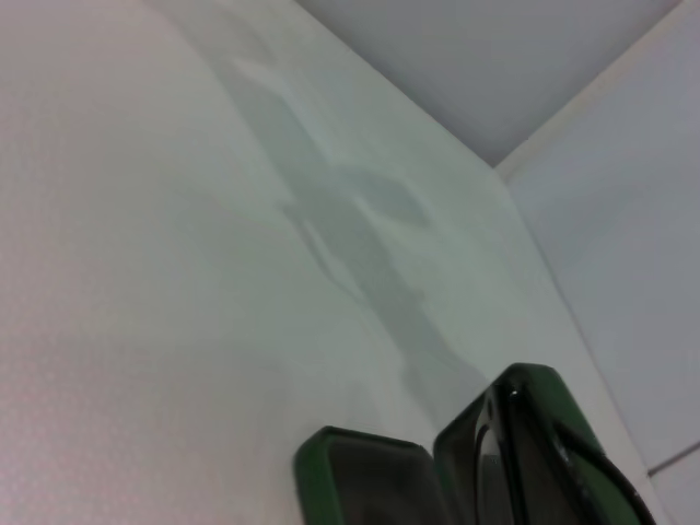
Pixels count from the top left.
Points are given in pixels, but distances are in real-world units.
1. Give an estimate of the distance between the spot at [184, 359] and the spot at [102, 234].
5.0 cm
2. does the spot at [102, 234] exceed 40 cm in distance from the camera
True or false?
false
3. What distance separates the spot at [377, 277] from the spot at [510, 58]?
33.3 cm
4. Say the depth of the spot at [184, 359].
21.3 cm
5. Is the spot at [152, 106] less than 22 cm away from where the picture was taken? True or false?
false
